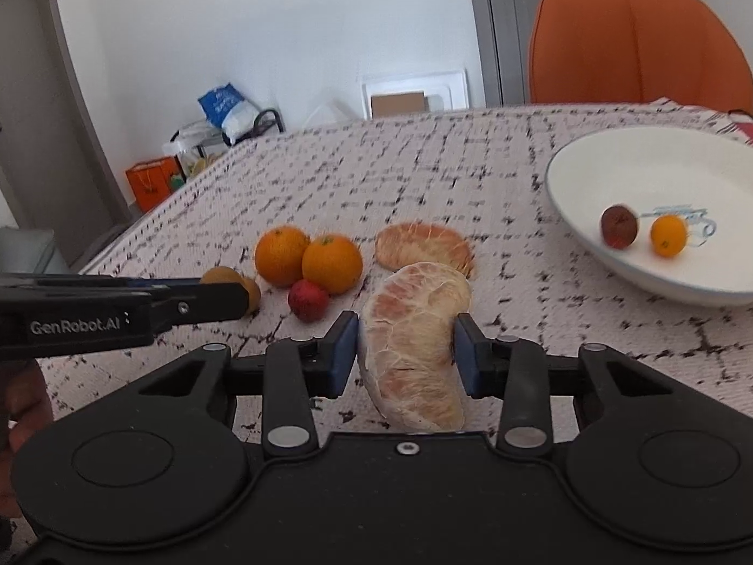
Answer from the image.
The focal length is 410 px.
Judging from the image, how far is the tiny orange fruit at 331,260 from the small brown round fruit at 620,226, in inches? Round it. 7 inches
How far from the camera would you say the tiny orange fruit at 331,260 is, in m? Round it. I'd estimate 0.24 meters.
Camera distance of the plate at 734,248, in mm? That's 199 millimeters.
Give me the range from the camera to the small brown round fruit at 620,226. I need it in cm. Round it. The depth is 22 centimeters.
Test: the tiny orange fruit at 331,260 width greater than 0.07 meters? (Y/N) N.
